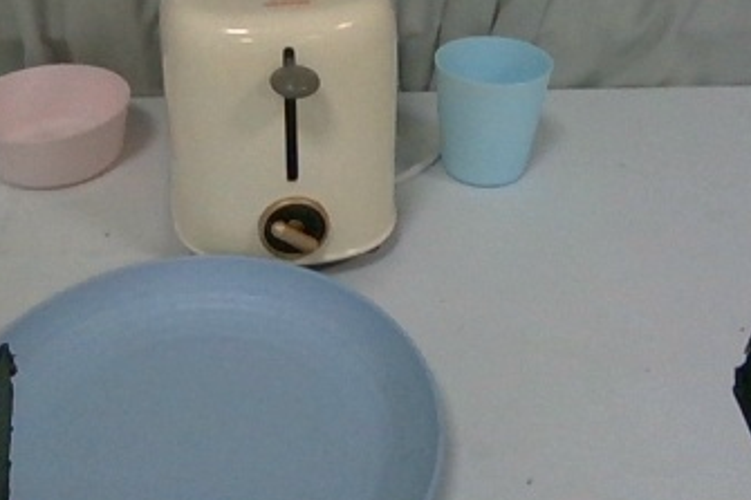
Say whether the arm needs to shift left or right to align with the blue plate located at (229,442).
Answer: left
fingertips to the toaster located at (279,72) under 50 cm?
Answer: yes
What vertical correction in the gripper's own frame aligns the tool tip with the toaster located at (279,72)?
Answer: down 12 cm
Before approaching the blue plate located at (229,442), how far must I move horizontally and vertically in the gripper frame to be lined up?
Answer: left 3 cm / down 26 cm
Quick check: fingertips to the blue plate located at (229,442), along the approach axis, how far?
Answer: approximately 21 cm
